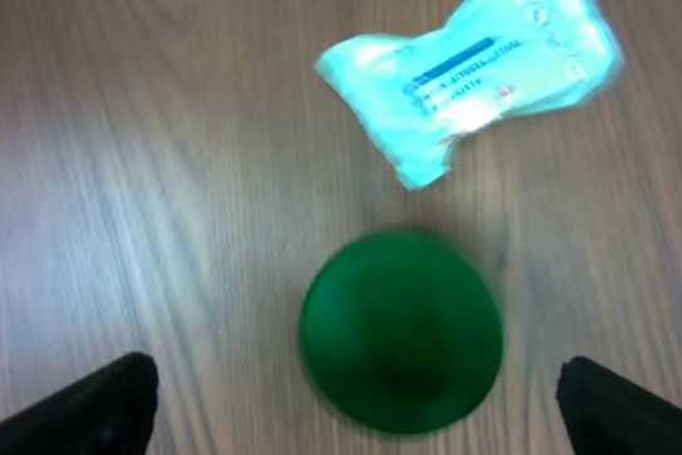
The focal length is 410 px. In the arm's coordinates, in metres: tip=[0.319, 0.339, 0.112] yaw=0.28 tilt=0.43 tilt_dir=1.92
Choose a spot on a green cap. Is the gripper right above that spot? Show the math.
Green cap: pixel (400, 331)
Spot straight below the gripper: (370, 338)
Error right in the image: about 0.009 m
Error up in the image: about 0.002 m
Image right, in the arm's axes = (cos(yaw), sin(yaw)) = (cos(0.28), sin(0.28)) = (0.961, 0.276)
Image up, in the arm's axes = (-sin(yaw), cos(yaw)) = (-0.276, 0.961)
Move = error right * image right + error up * image up = 0.009 * (0.961, 0.276) + 0.002 * (-0.276, 0.961) = (0.008, 0.004) m
Goal = tip + move = (0.319, 0.339) + (0.008, 0.004) = (0.327, 0.343) m
Distance to move = sqrt(0.008^2 + 0.004^2) = 0.009 m
Lined up (within 0.02 m)? 0.009 < 0.02, so yes
